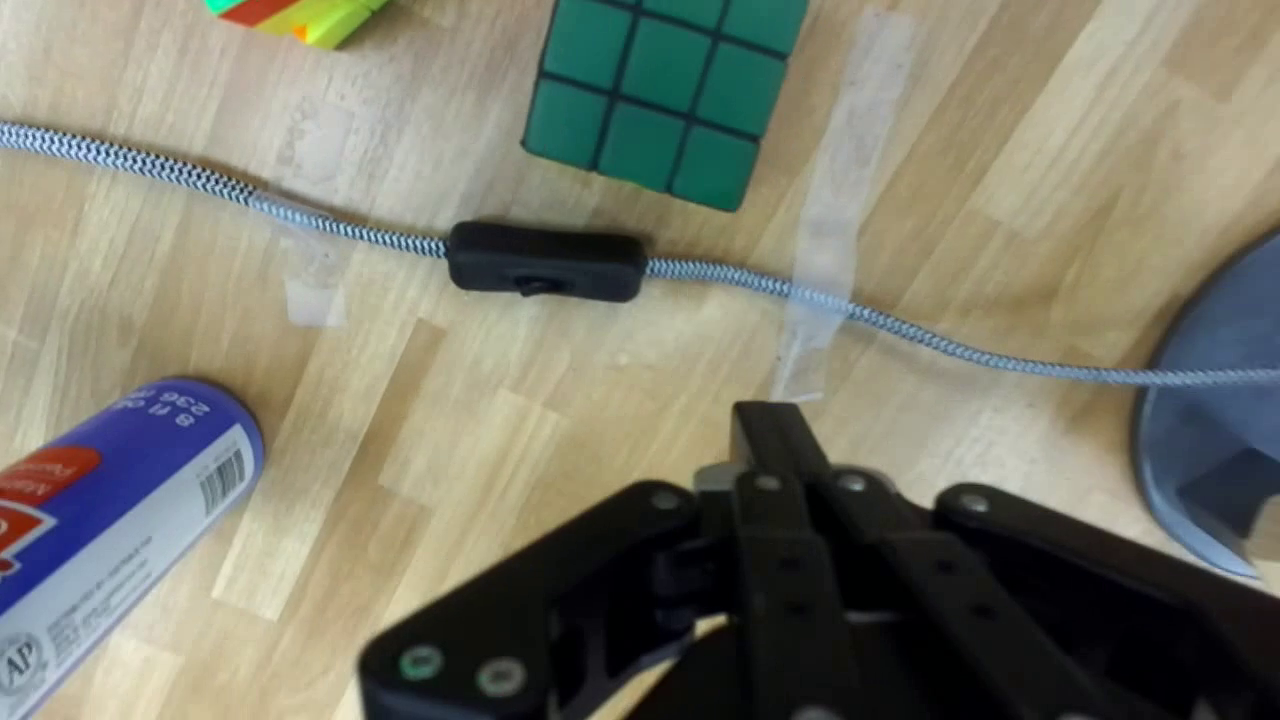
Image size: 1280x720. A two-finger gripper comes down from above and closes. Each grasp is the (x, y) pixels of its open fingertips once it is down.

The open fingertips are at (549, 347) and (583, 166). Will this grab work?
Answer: Yes

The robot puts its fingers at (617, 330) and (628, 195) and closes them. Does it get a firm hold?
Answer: Yes

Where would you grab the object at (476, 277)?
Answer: [[547, 322], [554, 191]]

